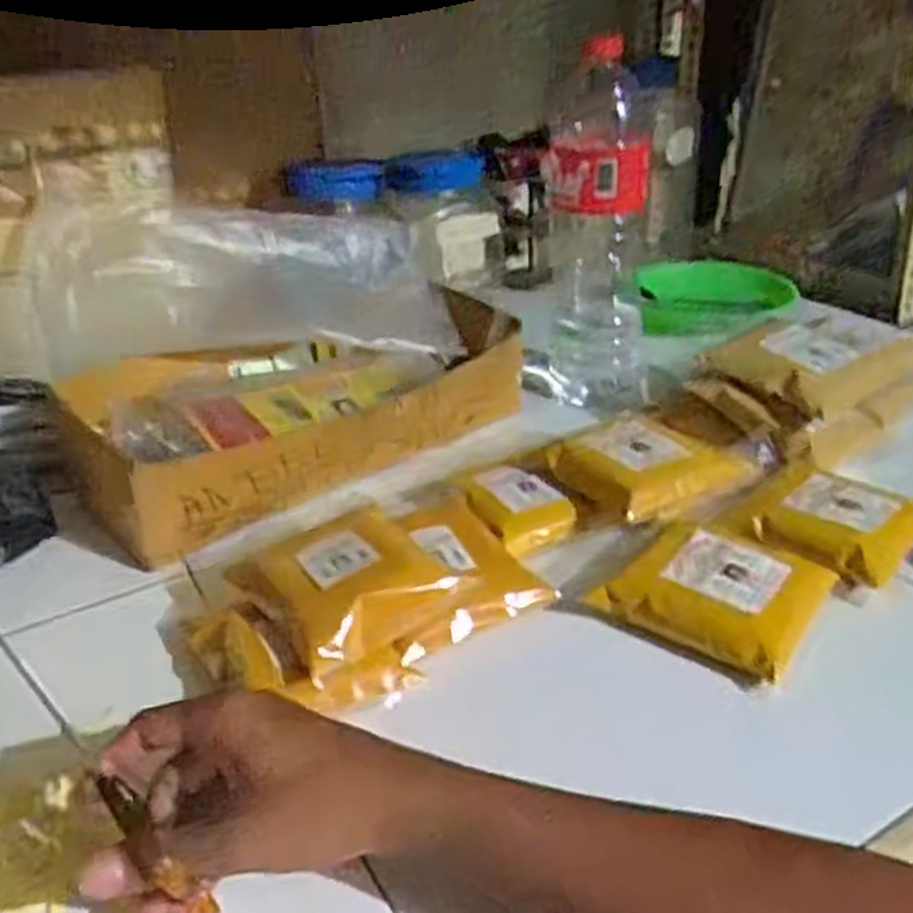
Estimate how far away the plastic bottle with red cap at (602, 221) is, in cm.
79.9
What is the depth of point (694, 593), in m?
0.54
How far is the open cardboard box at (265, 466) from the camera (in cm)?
75.5
